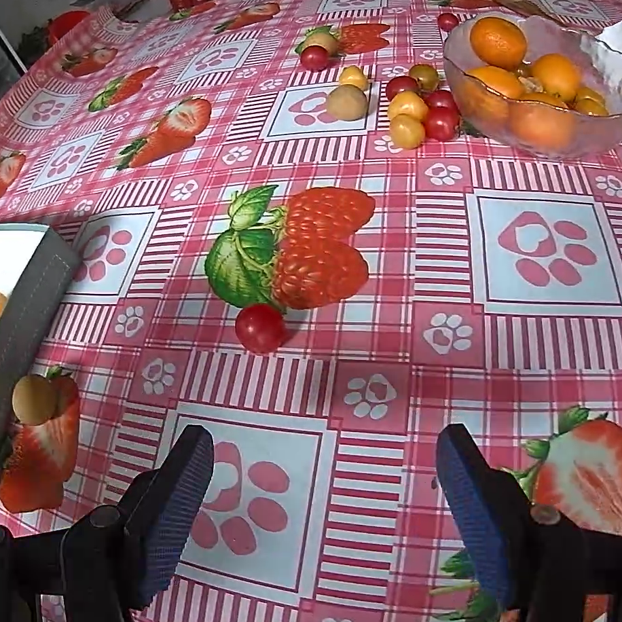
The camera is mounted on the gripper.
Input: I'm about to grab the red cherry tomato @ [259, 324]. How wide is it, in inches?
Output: Maybe 0.8 inches.
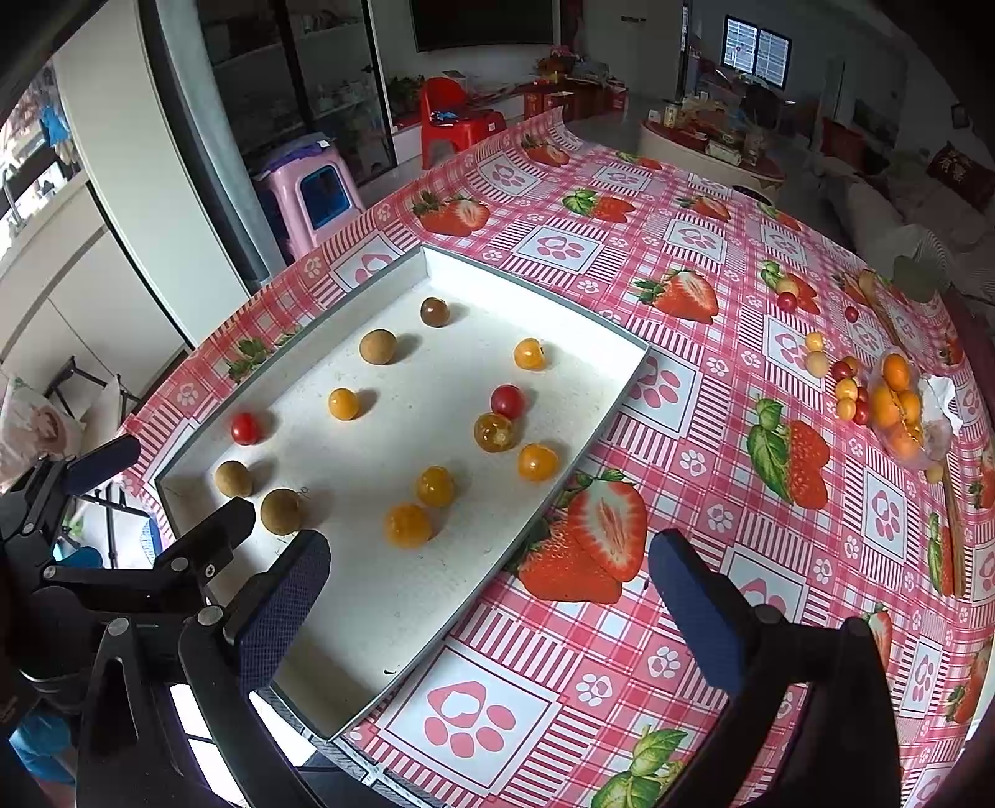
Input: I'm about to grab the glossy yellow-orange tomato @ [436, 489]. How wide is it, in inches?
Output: Maybe 0.8 inches.
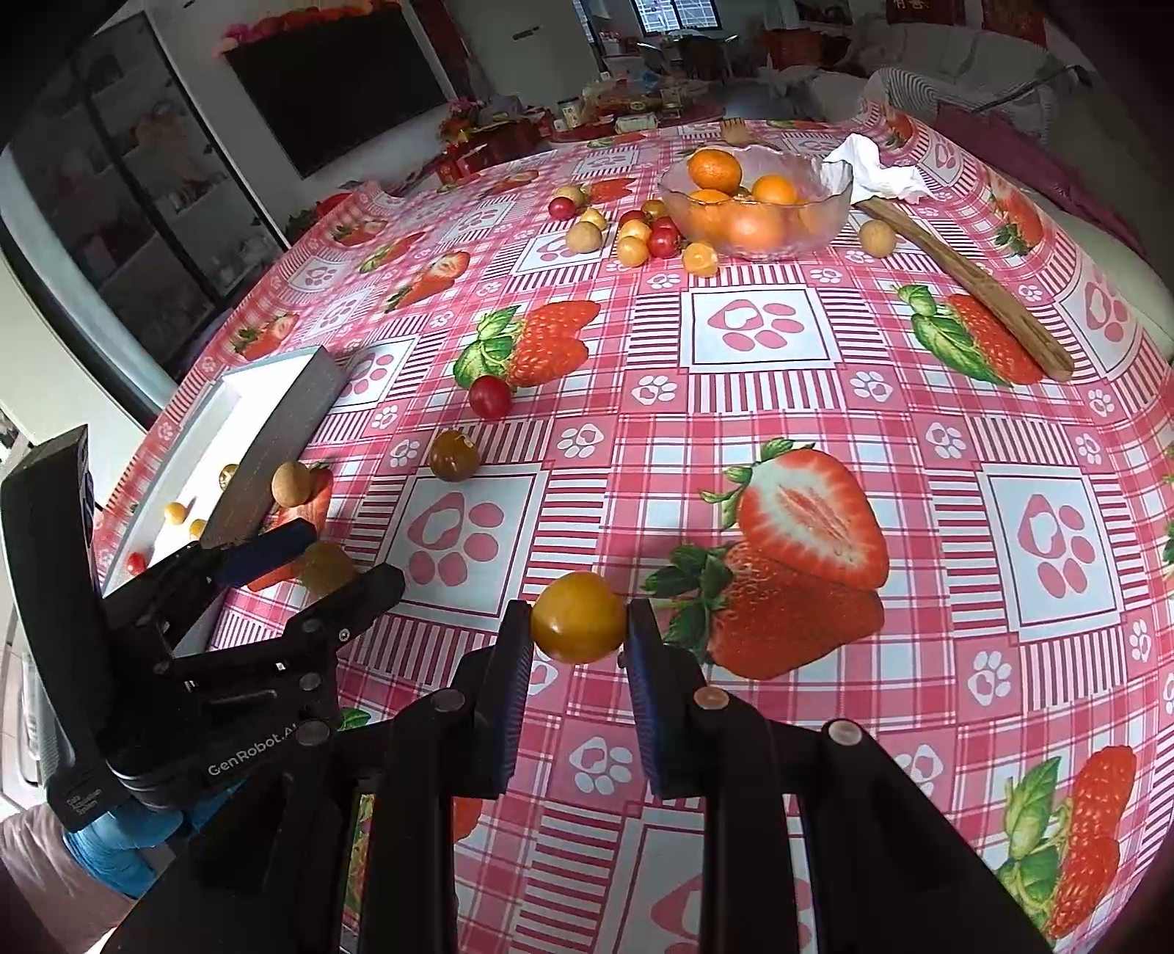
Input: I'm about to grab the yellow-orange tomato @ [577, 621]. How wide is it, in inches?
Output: Maybe 0.9 inches.
